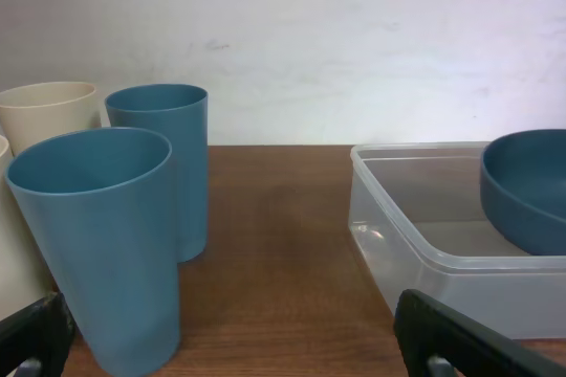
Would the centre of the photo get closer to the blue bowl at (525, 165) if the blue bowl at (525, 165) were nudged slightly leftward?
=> yes
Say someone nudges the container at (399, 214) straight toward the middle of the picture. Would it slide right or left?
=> left
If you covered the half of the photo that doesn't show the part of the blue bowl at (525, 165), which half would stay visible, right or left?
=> right
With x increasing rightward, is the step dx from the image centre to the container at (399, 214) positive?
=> yes
